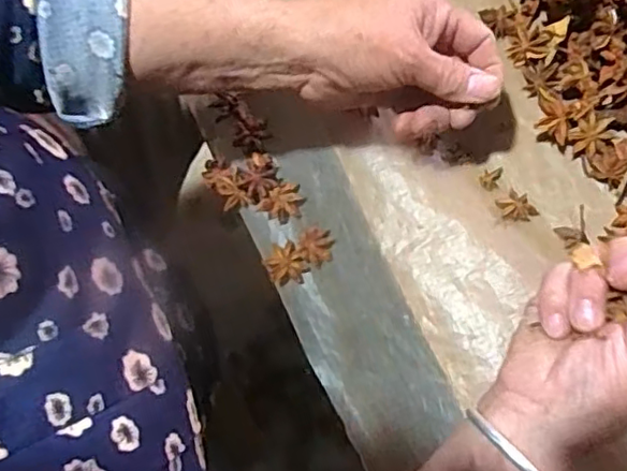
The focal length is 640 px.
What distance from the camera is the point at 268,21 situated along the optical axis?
326 mm

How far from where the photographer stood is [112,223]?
0.306 meters

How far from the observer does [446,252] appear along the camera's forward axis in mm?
390

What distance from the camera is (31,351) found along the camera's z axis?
0.828 feet

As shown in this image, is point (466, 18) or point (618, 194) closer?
point (466, 18)

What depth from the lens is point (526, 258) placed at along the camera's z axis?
38.2cm

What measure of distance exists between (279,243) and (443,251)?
117mm

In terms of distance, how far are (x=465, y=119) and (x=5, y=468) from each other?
0.268 metres

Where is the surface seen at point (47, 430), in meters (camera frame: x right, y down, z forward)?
(-0.095, 0.070, 0.248)

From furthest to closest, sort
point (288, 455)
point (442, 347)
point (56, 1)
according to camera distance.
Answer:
point (288, 455)
point (442, 347)
point (56, 1)

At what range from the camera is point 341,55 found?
0.326 metres

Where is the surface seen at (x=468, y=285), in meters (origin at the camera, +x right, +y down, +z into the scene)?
(0.094, 0.031, 0.383)

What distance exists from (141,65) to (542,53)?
255mm

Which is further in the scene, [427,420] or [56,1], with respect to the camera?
[427,420]

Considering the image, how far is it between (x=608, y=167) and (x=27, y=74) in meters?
0.334

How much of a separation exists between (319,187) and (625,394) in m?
0.234

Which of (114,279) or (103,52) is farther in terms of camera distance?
(103,52)

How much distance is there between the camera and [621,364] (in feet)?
0.899

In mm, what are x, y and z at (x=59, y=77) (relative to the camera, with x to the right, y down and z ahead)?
(-130, -82, 343)

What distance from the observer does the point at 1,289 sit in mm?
252

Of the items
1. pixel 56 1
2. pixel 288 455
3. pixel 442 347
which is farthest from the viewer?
pixel 288 455

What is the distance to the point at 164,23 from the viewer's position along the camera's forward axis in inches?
12.95

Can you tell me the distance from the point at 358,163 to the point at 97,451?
0.234 metres
